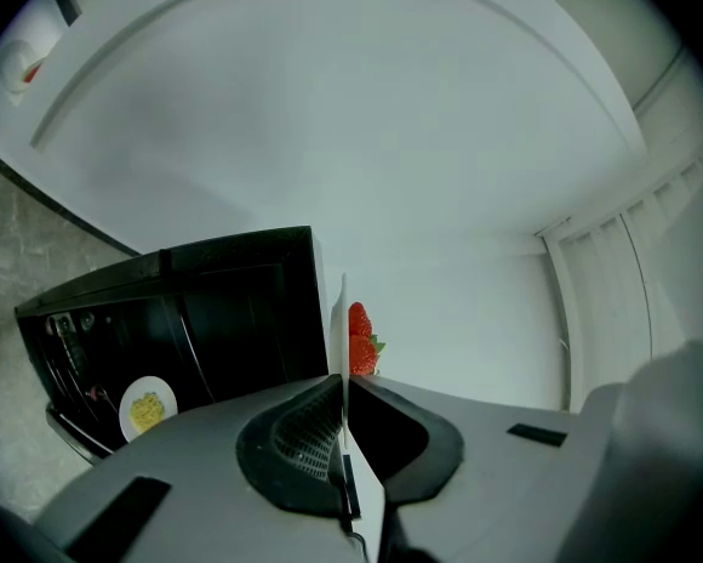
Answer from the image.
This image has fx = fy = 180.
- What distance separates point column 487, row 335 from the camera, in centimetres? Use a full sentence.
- Point column 487, row 335 appears at a camera distance of 91.9 centimetres.
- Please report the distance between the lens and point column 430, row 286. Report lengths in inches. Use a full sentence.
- The range from the camera to point column 430, row 286 is 37.2 inches.
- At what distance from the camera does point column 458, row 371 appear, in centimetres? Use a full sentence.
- Along the camera's viewing axis, point column 458, row 371 is 85.8 centimetres out.
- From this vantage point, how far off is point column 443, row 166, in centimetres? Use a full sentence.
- Relative to the camera, point column 443, row 166 sits at a depth of 54.6 centimetres.
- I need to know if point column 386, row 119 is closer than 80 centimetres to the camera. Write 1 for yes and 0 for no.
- 1
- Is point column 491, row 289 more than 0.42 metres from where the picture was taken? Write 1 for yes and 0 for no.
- 1
